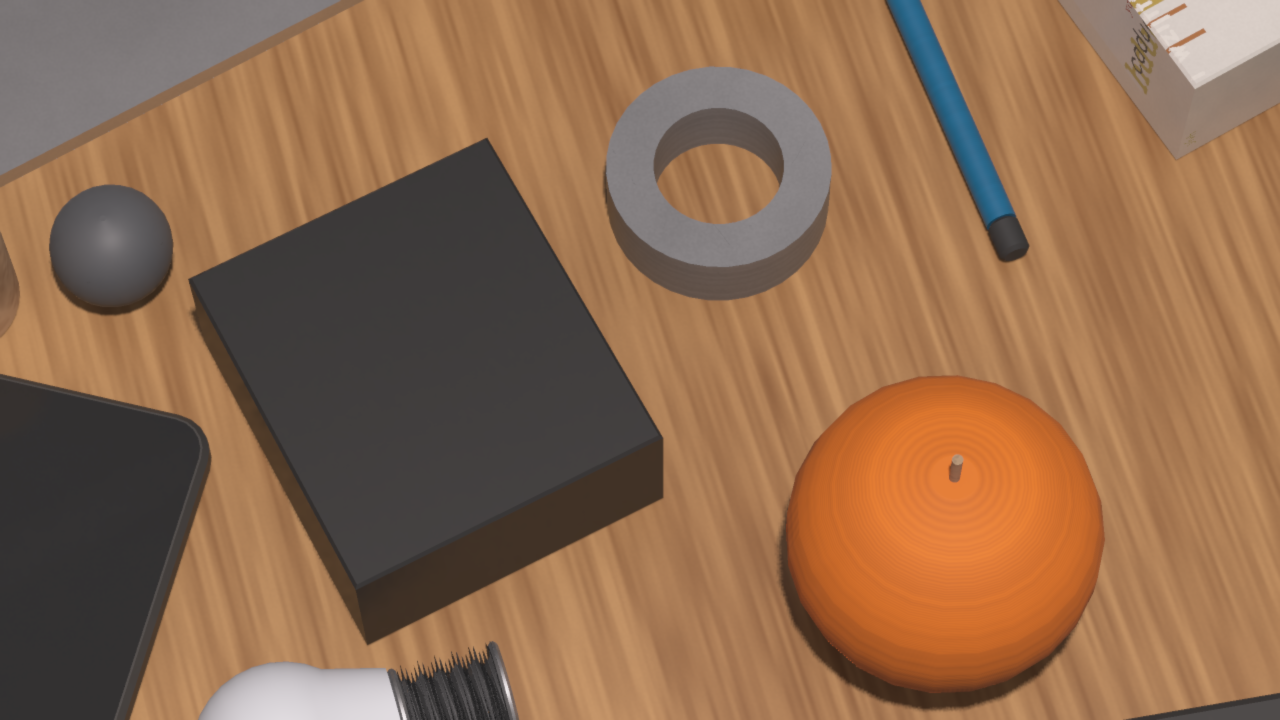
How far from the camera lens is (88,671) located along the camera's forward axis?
0.877 m

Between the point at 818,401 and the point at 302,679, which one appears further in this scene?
the point at 818,401

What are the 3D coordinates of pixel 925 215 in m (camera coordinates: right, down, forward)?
(0.071, -0.036, 0.934)

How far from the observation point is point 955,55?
0.953 metres

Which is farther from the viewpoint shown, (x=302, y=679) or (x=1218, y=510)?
(x=1218, y=510)

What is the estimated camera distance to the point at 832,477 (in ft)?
2.766

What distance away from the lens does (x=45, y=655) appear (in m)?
0.879

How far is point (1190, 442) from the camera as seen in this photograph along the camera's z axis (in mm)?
908

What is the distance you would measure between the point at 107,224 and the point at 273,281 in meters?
0.046

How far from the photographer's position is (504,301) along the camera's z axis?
0.883 meters

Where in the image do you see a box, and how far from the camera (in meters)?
(429, 389), 0.874 meters

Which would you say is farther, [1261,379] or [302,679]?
[1261,379]

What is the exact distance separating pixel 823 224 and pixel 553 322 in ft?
0.277

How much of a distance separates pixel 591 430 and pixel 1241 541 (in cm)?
16.0

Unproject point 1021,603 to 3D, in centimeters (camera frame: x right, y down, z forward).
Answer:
(8.5, 5.4, 83.3)

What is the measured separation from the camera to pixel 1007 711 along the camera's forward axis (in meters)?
0.880

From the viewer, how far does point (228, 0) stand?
0.954 m

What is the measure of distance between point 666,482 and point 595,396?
0.137 ft
